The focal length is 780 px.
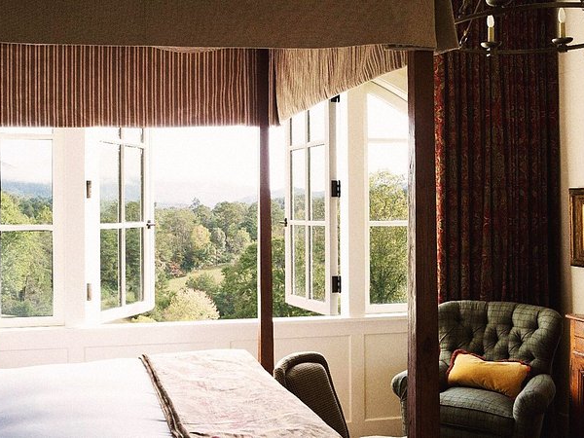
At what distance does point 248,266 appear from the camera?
783cm

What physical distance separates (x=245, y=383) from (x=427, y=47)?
151 cm

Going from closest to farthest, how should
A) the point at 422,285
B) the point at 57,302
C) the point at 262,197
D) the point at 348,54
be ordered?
the point at 422,285 → the point at 348,54 → the point at 262,197 → the point at 57,302

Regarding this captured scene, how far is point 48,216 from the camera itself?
450 centimetres

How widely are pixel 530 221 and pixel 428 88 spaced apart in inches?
122

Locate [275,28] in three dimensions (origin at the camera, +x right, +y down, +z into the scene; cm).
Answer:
(-4, -43, 178)

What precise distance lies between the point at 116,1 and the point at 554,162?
3775 millimetres

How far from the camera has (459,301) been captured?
4674mm

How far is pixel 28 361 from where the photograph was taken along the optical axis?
4.30m

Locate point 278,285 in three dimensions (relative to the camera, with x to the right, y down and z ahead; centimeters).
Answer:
(-12, 62, 732)

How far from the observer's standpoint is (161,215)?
7.69 m

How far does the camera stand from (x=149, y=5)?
5.55ft

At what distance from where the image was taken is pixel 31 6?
5.38 feet

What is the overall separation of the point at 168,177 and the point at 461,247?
3.80 meters

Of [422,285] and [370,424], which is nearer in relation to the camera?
[422,285]

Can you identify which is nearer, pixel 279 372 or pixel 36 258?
pixel 279 372

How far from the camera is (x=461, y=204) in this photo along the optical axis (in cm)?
475

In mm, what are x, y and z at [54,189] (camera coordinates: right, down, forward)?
(-1348, -169, 4413)

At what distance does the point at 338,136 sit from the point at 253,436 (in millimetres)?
3013

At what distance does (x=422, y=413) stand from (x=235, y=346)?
110 inches

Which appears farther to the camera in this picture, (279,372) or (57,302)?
(57,302)

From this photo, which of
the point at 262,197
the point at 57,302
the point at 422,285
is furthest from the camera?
the point at 57,302

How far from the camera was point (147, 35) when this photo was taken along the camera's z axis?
170cm
